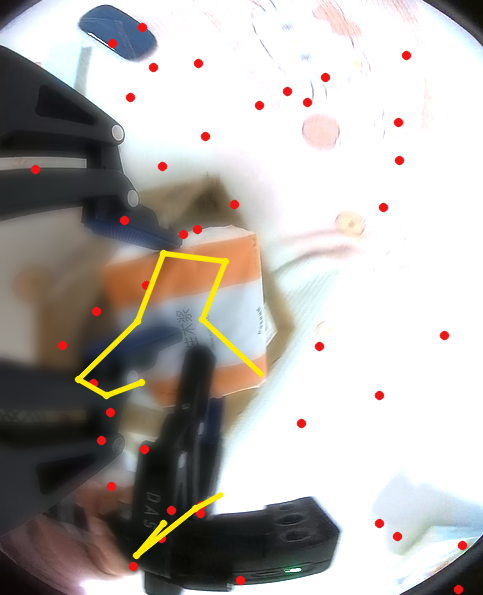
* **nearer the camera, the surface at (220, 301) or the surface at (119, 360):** The surface at (119, 360).
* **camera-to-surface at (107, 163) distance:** 2.5 inches.
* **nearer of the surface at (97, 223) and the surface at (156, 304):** The surface at (97, 223).
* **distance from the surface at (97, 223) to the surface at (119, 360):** 1.9 inches.
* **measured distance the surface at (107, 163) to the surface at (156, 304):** 3.2 inches.
